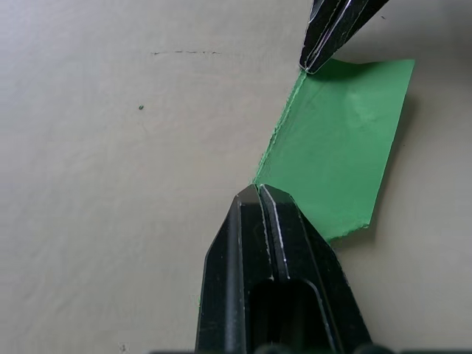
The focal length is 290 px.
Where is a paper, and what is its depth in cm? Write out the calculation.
Pixel: (325, 156)
Edge pixels: (277, 124), (388, 155)
Apparent size = sqrt((388 - 277)^2 + (155 - 124)^2) = 115 px
Real size: about 4.5 cm
Distance = focal length * real size / apparent size = 290 * 4.5 / 115 = 11.3 cm
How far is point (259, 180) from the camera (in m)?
0.110
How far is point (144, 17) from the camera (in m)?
0.148
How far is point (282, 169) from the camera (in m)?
0.111
